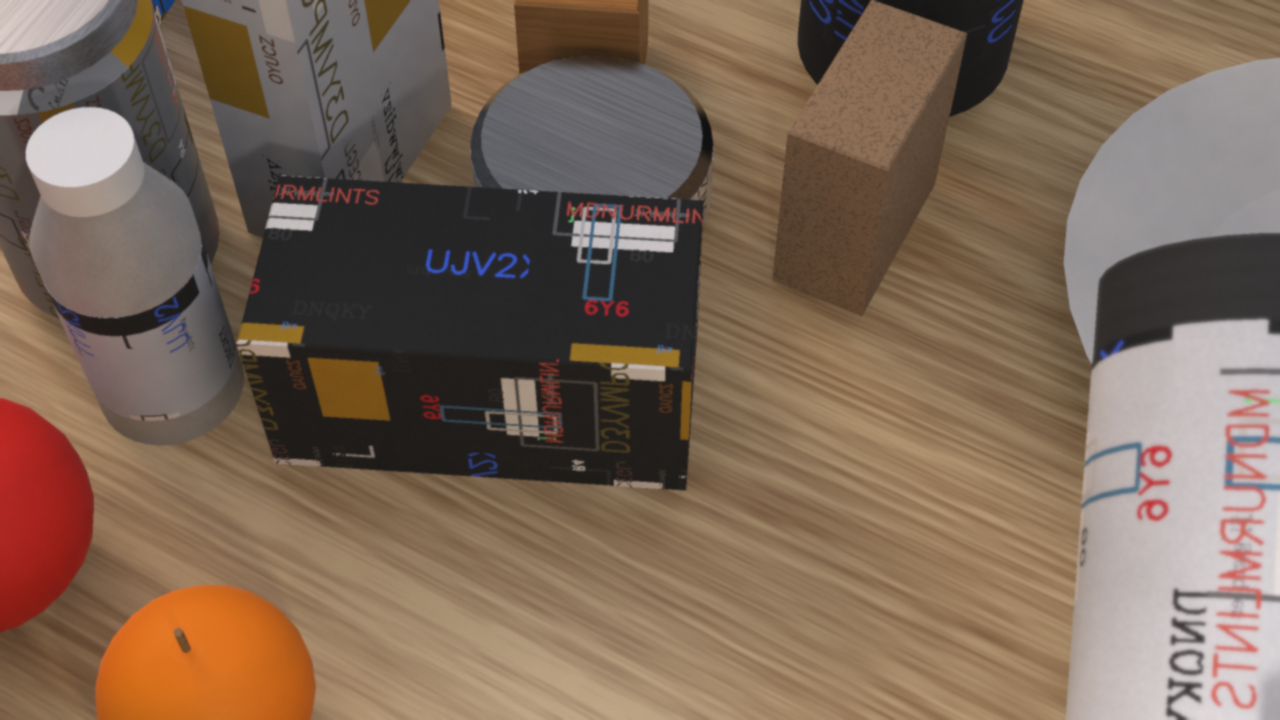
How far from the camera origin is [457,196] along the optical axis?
55.1 cm

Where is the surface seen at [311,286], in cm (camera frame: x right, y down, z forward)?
(-9.9, -2.2, 53.1)

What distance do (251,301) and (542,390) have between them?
3.59 inches

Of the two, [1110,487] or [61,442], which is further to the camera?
[61,442]

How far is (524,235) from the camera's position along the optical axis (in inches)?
21.35

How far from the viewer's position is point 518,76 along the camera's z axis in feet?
2.064

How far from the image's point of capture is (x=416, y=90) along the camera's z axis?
0.630 meters

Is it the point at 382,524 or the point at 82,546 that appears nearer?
the point at 82,546

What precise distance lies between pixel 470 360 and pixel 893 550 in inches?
5.87

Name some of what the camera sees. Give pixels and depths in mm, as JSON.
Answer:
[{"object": "bottle", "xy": [130, 281], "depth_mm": 512}]

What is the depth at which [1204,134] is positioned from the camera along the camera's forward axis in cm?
64.1

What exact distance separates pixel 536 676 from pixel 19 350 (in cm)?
21.8

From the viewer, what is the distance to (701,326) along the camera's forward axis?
0.608 meters

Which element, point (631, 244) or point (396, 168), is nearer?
point (631, 244)

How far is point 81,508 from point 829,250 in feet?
0.829

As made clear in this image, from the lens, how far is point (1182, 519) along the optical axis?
28.5 centimetres

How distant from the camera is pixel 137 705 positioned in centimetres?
47.3

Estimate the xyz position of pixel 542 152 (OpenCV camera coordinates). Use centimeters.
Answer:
(-3.4, -7.2, 60.7)
